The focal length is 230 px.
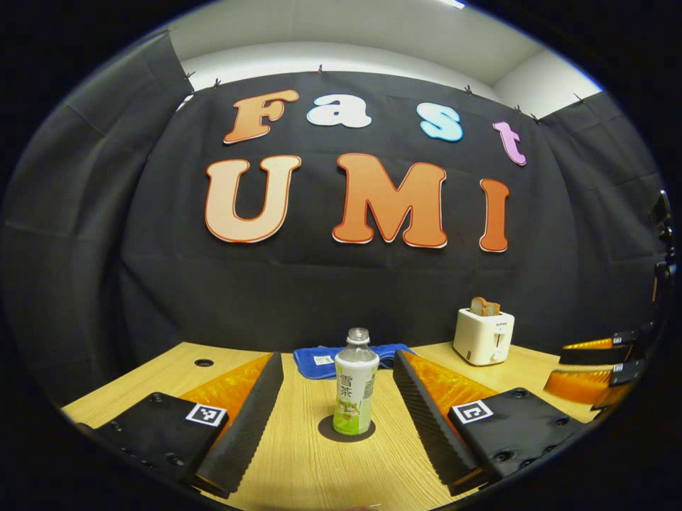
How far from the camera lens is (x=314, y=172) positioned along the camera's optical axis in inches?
24.54

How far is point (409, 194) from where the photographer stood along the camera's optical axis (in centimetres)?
62.5

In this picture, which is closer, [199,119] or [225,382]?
[225,382]

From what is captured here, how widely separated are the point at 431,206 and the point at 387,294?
1.071 feet

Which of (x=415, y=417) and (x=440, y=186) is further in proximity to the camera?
(x=440, y=186)

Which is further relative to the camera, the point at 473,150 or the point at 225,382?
the point at 473,150

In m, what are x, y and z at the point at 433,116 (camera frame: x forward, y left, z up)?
(0.656, -0.355, 0.597)

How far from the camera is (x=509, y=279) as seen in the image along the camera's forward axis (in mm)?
672

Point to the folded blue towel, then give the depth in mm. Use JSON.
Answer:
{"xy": [316, 367], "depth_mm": 466}

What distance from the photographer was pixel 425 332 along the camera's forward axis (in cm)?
65.0

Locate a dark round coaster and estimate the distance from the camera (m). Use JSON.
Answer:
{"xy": [327, 430], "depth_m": 0.255}

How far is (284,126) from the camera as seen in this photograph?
0.65m

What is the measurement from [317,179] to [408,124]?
1.369ft

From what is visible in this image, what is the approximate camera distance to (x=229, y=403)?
7.6 centimetres

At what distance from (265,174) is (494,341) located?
2.821 feet

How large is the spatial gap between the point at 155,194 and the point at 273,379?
82.1 centimetres

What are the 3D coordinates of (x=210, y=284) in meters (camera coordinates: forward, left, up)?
(0.582, 0.381, -0.097)

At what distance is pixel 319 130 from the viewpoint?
2.116ft

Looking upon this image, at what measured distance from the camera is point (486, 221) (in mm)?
660
